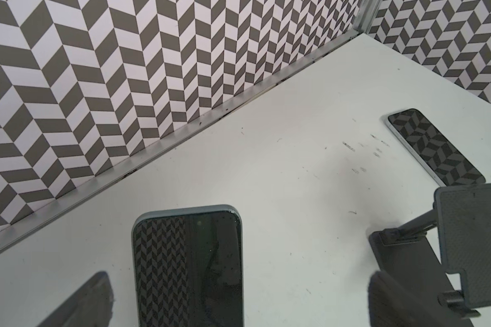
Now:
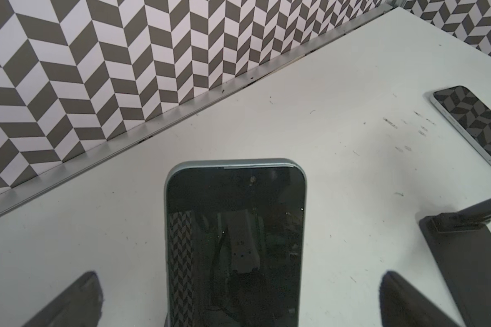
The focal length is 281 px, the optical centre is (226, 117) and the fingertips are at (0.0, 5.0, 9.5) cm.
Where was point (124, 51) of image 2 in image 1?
[107, 101]
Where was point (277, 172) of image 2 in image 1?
[222, 214]
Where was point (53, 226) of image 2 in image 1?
[49, 258]
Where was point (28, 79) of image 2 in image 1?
[25, 134]
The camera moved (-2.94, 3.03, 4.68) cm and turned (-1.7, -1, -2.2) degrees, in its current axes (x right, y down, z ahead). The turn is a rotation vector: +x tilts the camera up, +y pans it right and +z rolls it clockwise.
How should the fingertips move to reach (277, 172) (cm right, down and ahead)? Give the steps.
Same point in image 1: (222, 214)
Lens distortion: small
With the camera's turn undone = (222, 214) rotated by (1.7, 1, 2.2) degrees = (223, 205)
Shift in x = 223 − 277 = -54 px
Pixels from centre = 223 − 226 = -3 px
Depth = (focal length × move right − pixels from centre × move ahead) ÷ shift = (281 × (-2.94) − (-3) × 4.68) ÷ (-54) = (-826.14 − (-14.04)) ÷ (-54) = -812.1 ÷ (-54) = 15.0 cm
Right of the camera = (x − centre x) × depth ÷ focal length = (277 − 226) × 15.0 ÷ 281 = 2.7 cm
Down from the camera = (y − centre y) × depth ÷ focal length = (172 − 117) × 15.0 ÷ 281 = 2.9 cm
Offset = (right, down, depth) − fingertips = (2.7, 2.9, 15.0) − (0.0, 5.0, 9.5) = (2.7, -2.1, 5.5) cm
Would the fingertips close on that exact spot? no
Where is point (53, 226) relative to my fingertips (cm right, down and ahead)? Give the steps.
Same point in image 1: (49, 258)
Lens distortion: small, but non-square pixels can throw off triangulation
Depth ≈ 26.0 cm
Right of the camera ≈ -16.1 cm
Down from the camera ≈ 9.6 cm
Offset = (right, down, depth) − fingertips = (-16.1, 9.6, 26.0) − (0.0, 5.0, 9.5) = (-16.1, 4.6, 16.5) cm
Would the fingertips close on that exact spot? no
